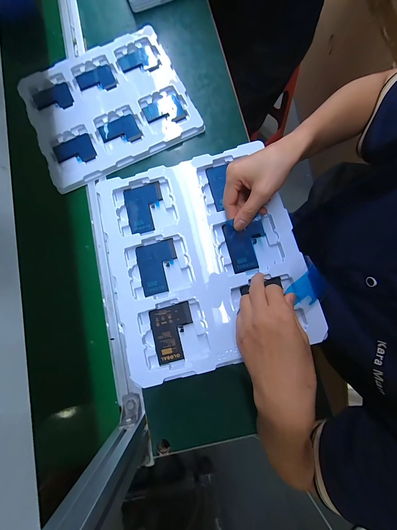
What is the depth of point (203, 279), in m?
0.309
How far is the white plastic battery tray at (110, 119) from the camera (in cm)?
44.4
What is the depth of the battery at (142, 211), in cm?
34.1
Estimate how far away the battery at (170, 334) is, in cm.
30.8
